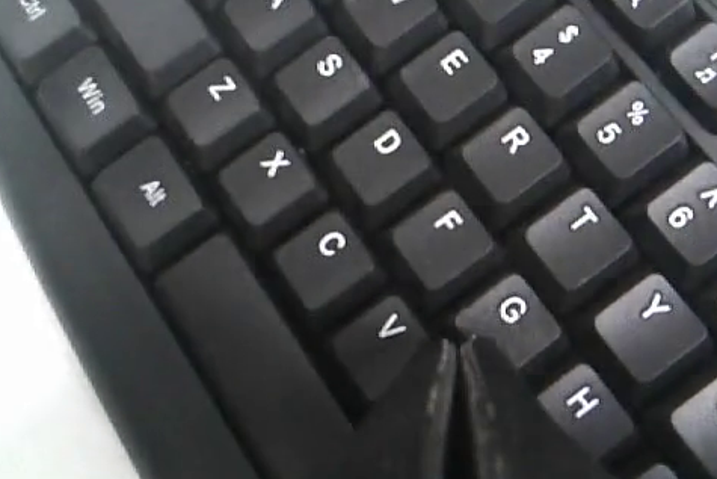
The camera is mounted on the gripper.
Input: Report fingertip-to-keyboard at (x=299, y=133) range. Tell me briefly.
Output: roughly 6.2cm
